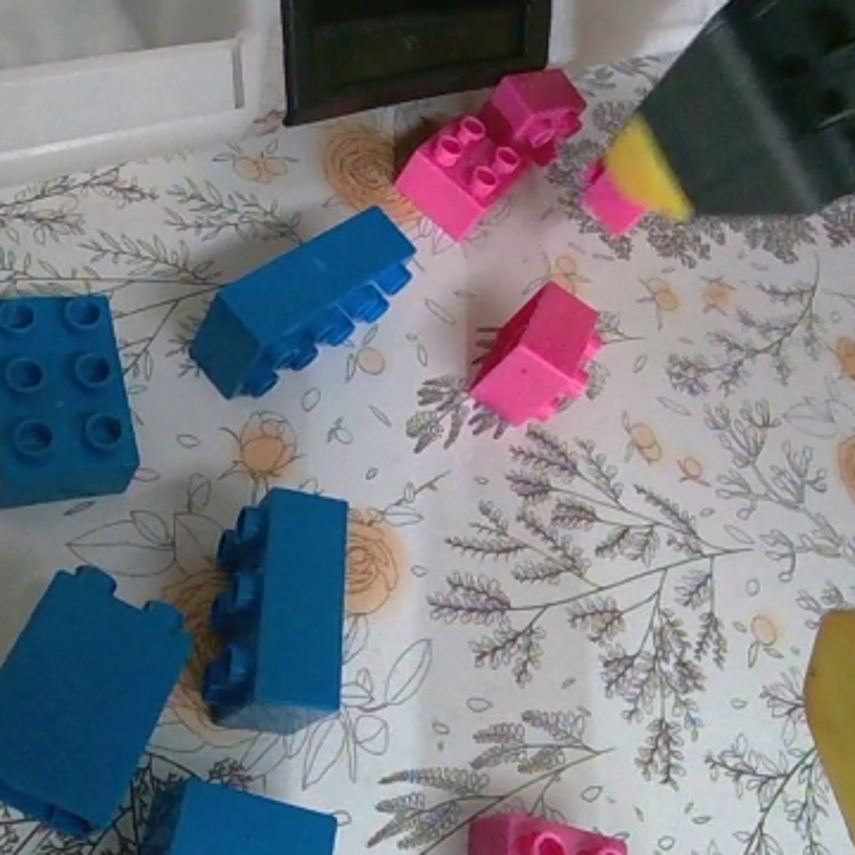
Question: Which object has less sideways clearance from the picture's right border, the loose blue legos or the longest blue lego at column 309, row 300? Answer in JSON.
Answer: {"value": "the longest blue lego"}

Question: After flipping this image so top swaps with bottom, is the loose blue legos on the left or right? Answer in JSON.
Answer: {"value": "left"}

Question: Discarding the one that sits lower in the picture, which of the loose blue legos or the studs-up blue lego at column 55, row 395 is kept? Answer in JSON.
Answer: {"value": "the studs-up blue lego"}

Question: Would a hand coming straight in from the left edge of the frame pass the studs-up blue lego at column 55, row 395's horizontal position before reaching the longest blue lego at column 309, row 300's? Answer in JSON.
Answer: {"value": "yes"}

Question: If the photo is rotated 90 degrees clockwise, which ends up farther left: the studs-up blue lego at column 55, row 395 or the loose blue legos? Answer in JSON.
Answer: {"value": "the loose blue legos"}

Question: Measuring sideways from the studs-up blue lego at column 55, row 395, which edge of the frame, left or right, could a ruler reach in the shortest distance? Answer in JSON.
Answer: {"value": "left"}

